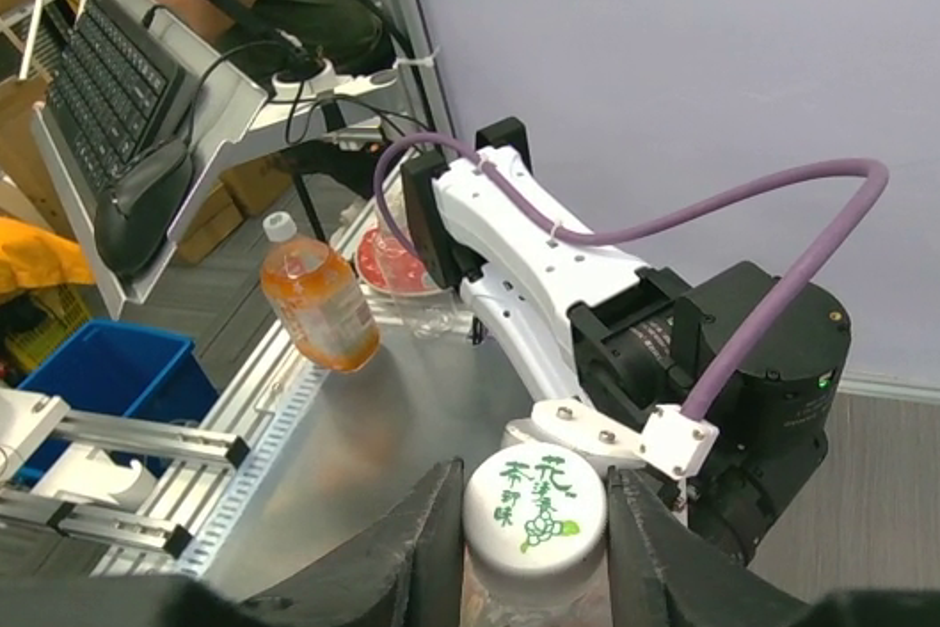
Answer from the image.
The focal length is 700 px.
To keep a tool well away from the white cap located at <533, 496>, on which side of the orange-drink bottle located at <311, 290> should it wait, left or right in the image?
[A] right
[B] left
Answer: [B]
Would the camera flash's light be stronger by the time it reached the orange-drink bottle located at <311, 290> than at the white cap located at <533, 496>?
[A] yes
[B] no
Answer: [B]
Someone ordered these by distance from the lens, farthest first: the orange-drink bottle located at <311, 290>, then the white cap located at <533, 496>. Is that wrong or correct?
[A] wrong
[B] correct
Answer: [B]
Measured horizontally, which is nearer the left border of the photo: the orange-drink bottle located at <311, 290> or the white cap located at <533, 496>?
[A] the white cap
[B] the orange-drink bottle
Answer: [B]
